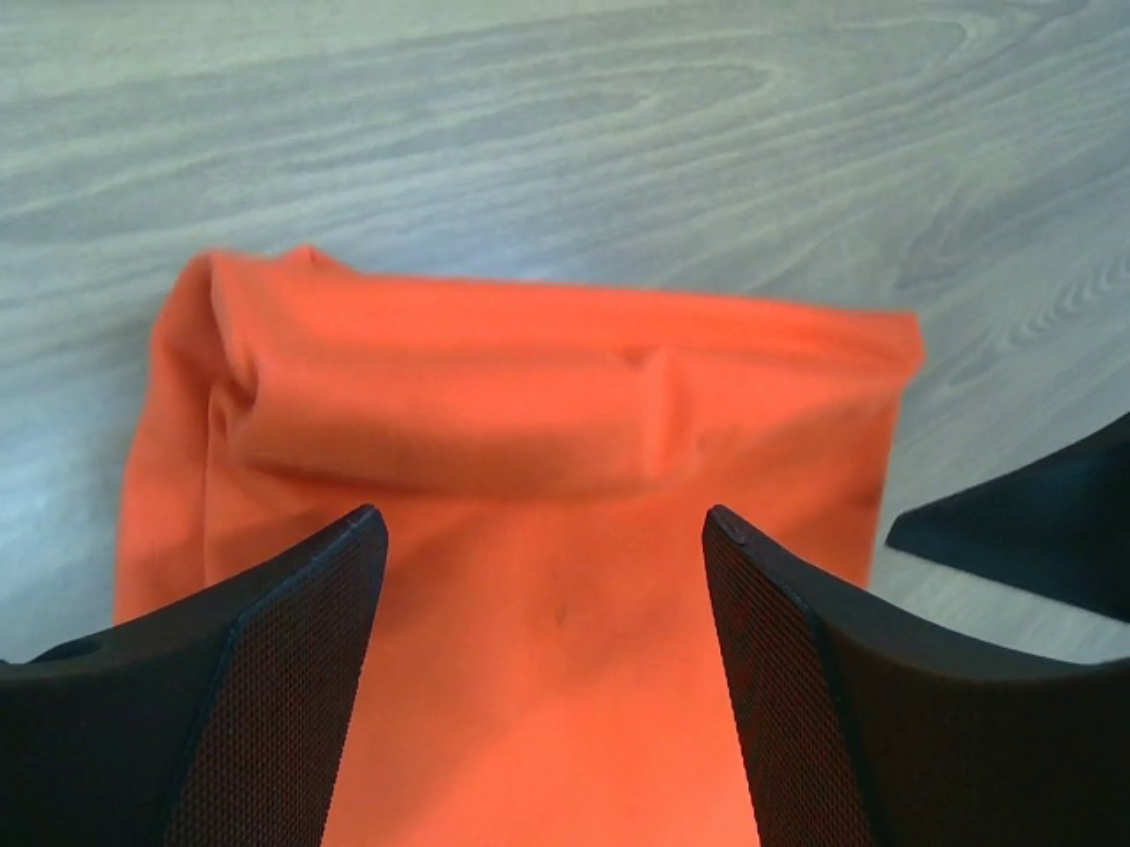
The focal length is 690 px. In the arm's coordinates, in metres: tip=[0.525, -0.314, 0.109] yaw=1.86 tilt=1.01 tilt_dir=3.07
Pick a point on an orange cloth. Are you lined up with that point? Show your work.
Orange cloth: at (542, 436)
Spot straight below the gripper: (464, 506)
Gap right in the picture: about 0.012 m
Gap up in the picture: about 0.018 m
Picture right, in the arm's axes = (cos(yaw), sin(yaw)) = (cos(1.86), sin(1.86)) = (-0.285, 0.958)
Picture up, in the arm's axes = (-sin(yaw), cos(yaw)) = (-0.958, -0.285)
Move = gap right * picture right + gap up * picture up = 0.012 * (-0.285, 0.958) + 0.018 * (-0.958, -0.285) = (-0.021, 0.006) m
Goal = tip + move = (0.525, -0.314) + (-0.021, 0.006) = (0.504, -0.308) m
Distance to move = sqrt((-0.021)^2 + 0.006^2) = 0.022 m
Lined up (within 0.02 m)? 0.022 >= 0.02, so no
